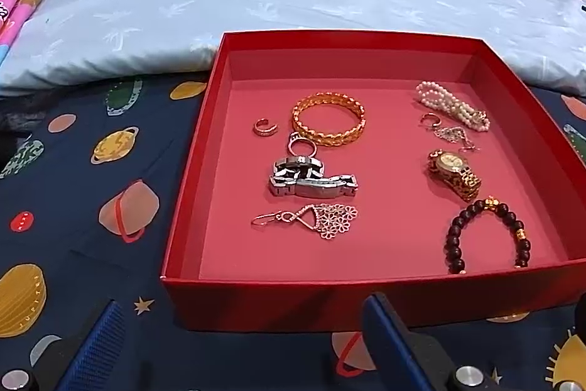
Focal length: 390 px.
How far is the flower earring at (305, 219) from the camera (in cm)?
23.1
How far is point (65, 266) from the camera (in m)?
0.218
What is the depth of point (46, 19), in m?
0.432
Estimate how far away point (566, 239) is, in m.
0.182
